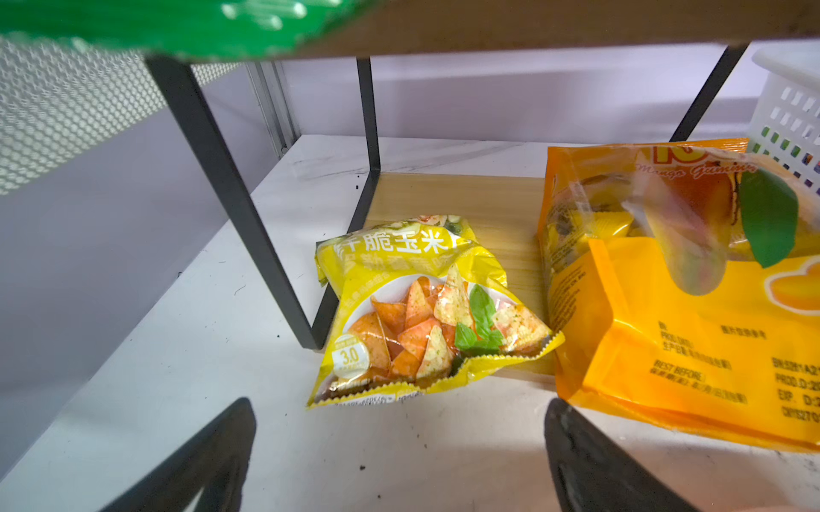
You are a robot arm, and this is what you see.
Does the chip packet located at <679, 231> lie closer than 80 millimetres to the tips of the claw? No
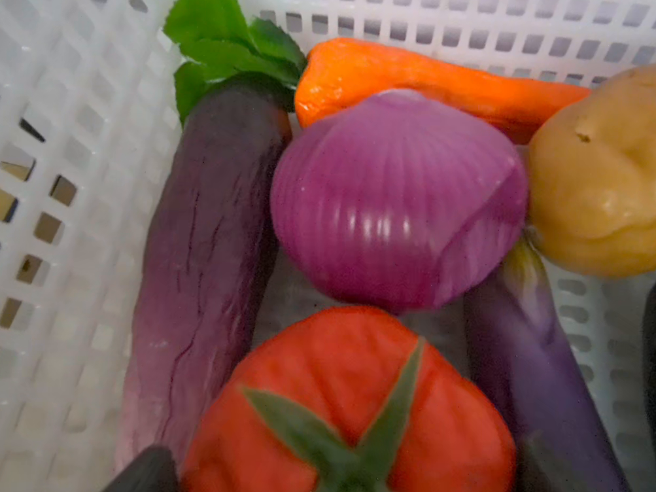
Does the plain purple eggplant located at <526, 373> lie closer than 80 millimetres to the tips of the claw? Yes
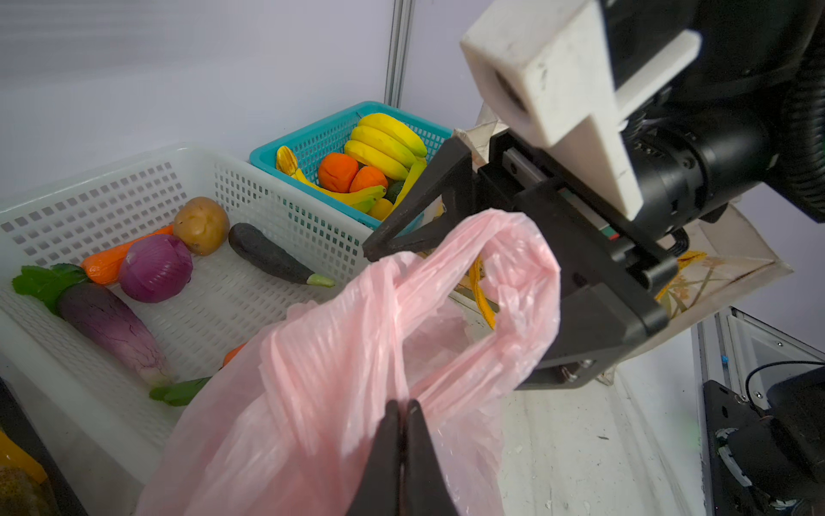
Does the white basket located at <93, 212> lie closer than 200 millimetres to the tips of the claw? No
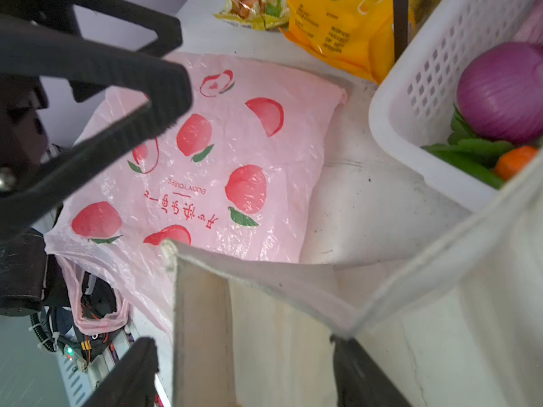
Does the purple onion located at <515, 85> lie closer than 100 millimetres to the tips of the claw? No
